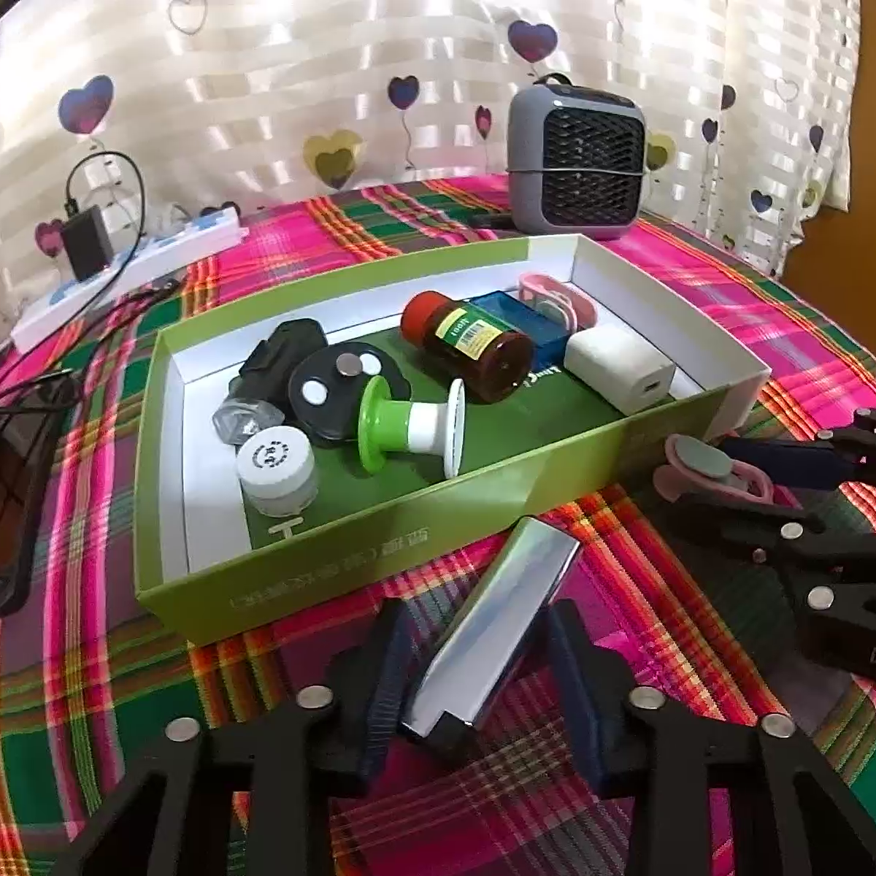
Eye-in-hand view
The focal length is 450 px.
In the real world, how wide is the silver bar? About 0.021 meters.
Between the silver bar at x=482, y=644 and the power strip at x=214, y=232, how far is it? About 0.402 meters.
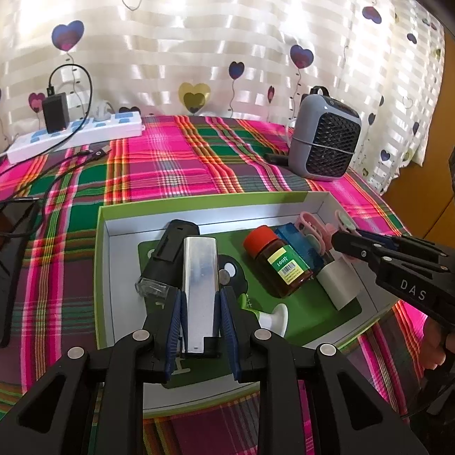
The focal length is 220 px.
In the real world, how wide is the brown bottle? About 0.031 meters.
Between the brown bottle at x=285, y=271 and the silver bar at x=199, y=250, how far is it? About 0.063 meters.
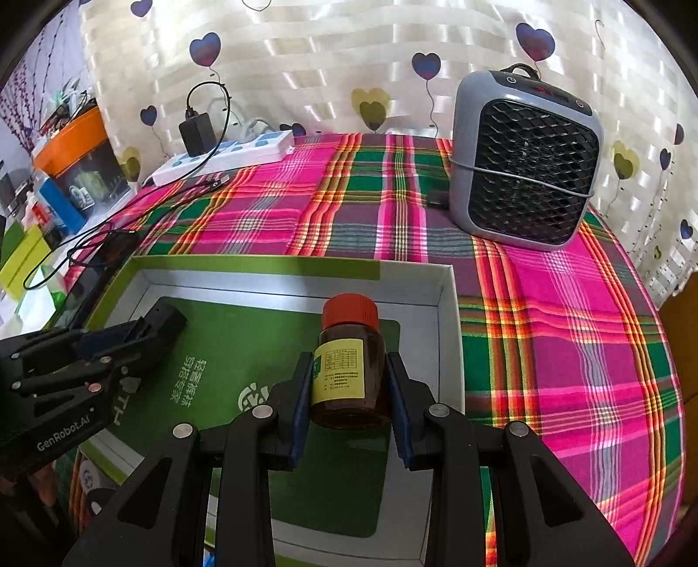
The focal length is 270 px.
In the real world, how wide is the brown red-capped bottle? About 0.028 meters.
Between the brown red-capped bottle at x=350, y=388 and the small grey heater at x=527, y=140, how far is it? About 0.173 meters.
